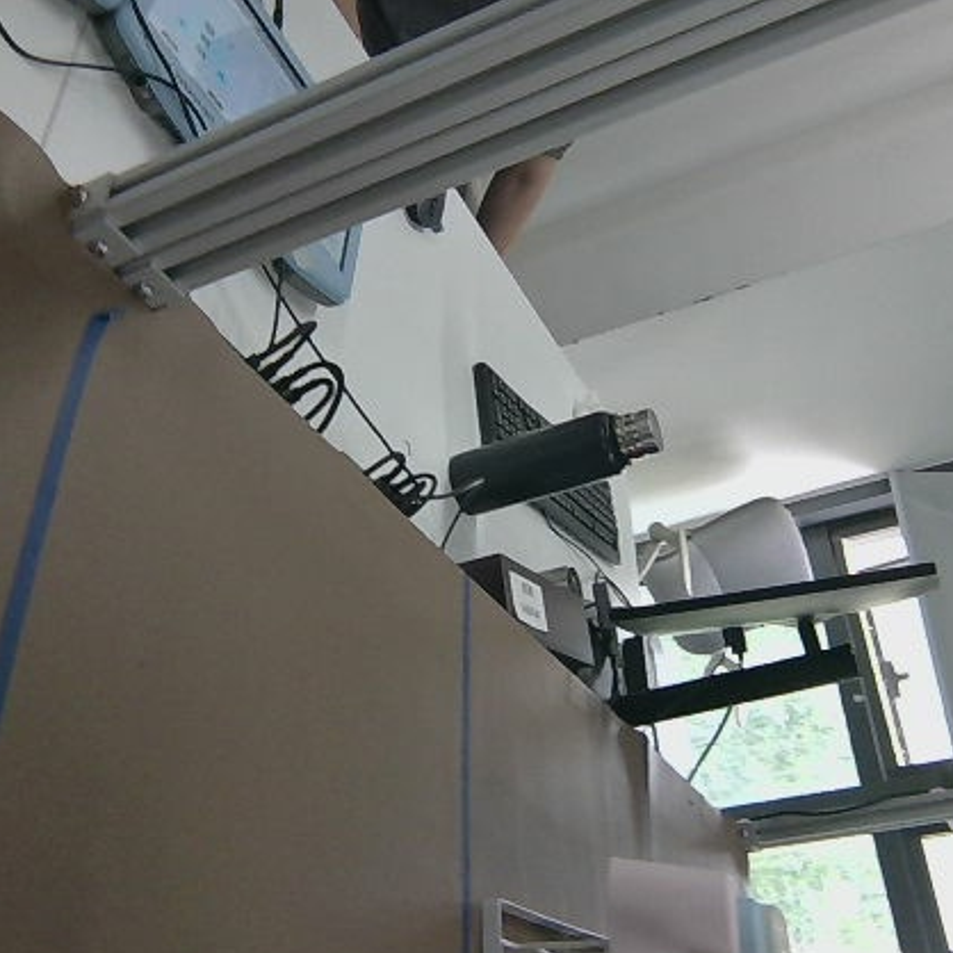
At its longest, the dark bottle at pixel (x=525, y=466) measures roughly 8.3 inches.
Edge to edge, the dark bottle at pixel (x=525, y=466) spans 2.5 inches.
